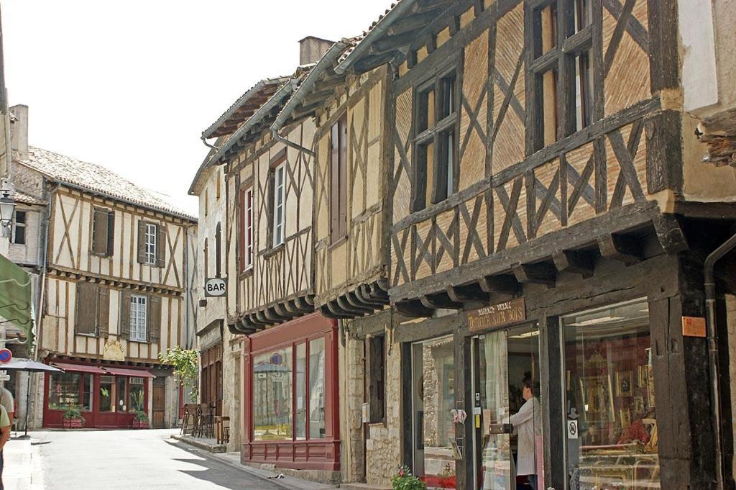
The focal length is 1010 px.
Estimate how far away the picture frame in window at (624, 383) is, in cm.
833.6
